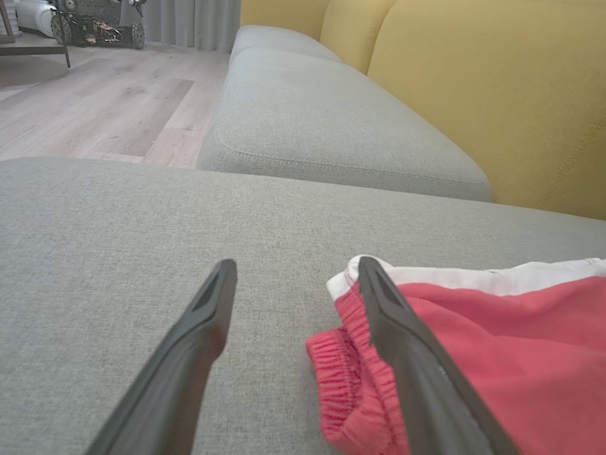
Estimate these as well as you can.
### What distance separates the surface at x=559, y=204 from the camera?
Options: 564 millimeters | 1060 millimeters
564 millimeters

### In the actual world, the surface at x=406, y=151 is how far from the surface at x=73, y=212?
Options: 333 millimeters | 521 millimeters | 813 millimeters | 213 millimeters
521 millimeters

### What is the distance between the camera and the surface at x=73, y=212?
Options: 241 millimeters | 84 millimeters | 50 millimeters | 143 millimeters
241 millimeters

